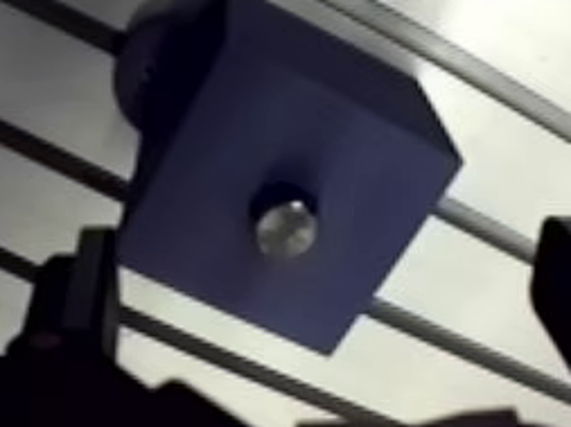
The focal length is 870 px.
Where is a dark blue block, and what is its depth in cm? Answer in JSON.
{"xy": [280, 118], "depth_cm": 22.9}
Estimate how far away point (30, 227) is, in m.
0.328
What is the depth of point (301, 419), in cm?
35.7
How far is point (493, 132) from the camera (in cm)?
30.0
